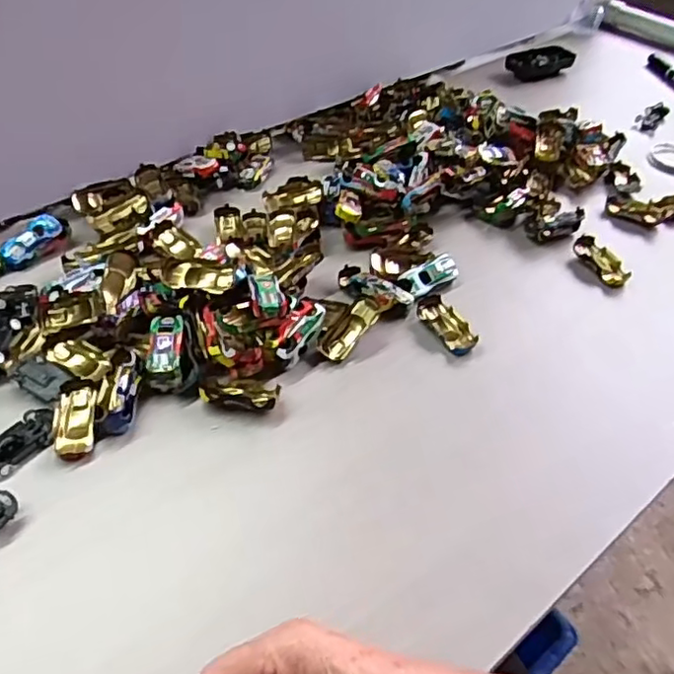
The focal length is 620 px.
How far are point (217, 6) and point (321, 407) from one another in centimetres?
72.1

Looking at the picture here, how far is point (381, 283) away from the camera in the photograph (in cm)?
57.2

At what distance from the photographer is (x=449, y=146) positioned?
2.160ft

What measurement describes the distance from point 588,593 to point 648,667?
0.458 ft

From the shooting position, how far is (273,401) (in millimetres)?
479

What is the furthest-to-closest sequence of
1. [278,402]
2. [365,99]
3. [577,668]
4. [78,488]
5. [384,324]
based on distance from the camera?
[577,668]
[365,99]
[384,324]
[278,402]
[78,488]

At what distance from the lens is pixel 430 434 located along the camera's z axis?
49.3 centimetres

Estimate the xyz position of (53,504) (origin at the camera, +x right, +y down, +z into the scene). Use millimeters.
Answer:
(-196, 116, 427)

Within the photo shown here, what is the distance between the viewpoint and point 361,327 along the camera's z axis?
0.538 m

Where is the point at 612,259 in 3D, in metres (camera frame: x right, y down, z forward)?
(0.274, -0.077, 0.623)

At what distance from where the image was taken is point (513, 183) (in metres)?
0.712

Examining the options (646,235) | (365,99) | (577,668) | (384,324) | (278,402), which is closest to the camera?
(278,402)

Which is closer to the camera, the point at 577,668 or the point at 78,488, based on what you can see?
the point at 78,488

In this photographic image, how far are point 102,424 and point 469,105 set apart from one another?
591mm

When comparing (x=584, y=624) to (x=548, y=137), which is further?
(x=584, y=624)

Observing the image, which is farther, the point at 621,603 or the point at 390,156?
the point at 621,603

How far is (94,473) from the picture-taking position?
0.446 m

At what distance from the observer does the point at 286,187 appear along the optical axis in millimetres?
657

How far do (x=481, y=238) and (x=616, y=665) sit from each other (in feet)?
2.760

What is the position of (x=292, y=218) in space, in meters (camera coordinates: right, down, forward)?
(-0.044, -0.118, 0.619)

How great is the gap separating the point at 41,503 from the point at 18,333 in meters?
0.161

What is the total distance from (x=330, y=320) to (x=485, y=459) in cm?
17.5

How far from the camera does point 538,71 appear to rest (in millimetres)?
910
